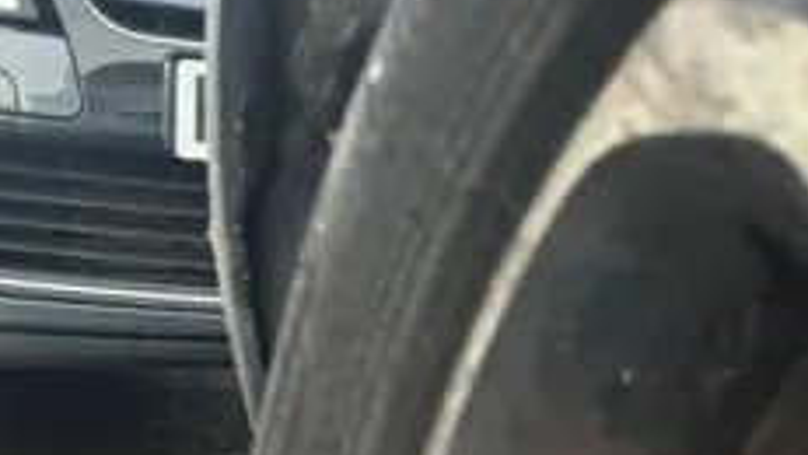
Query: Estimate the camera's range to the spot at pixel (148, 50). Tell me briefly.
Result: Roughly 4.16 m from the viewpoint.
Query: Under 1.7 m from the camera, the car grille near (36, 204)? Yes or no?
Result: no
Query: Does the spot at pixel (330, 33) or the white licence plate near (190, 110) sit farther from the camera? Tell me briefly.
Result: Farther: the white licence plate near (190, 110)
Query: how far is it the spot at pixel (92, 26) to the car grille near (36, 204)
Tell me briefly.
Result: Roughly 0.20 m.
